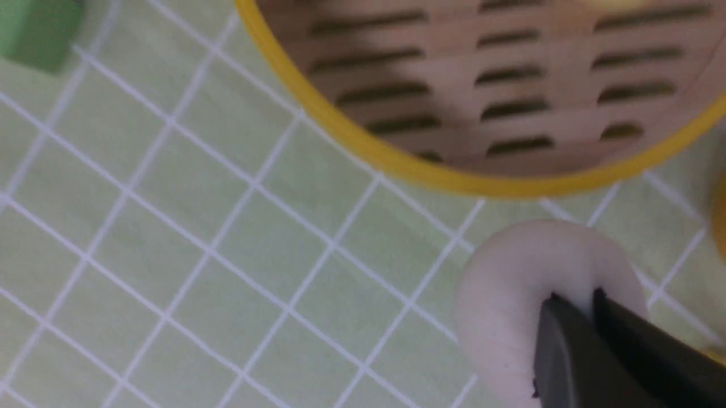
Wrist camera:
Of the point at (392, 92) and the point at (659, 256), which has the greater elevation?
The point at (392, 92) is higher.

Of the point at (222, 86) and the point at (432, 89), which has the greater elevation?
The point at (432, 89) is higher.

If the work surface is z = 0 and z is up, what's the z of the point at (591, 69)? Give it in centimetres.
Its height is 3.1 centimetres.

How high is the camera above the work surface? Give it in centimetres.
It's 26.1 centimetres up.

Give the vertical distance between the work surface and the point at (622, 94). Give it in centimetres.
It's 3.2 centimetres up.

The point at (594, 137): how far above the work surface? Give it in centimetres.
It's 3.4 centimetres up.

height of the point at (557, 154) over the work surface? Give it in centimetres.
It's 3.3 centimetres up.

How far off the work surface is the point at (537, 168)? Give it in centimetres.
It's 3.4 centimetres up.

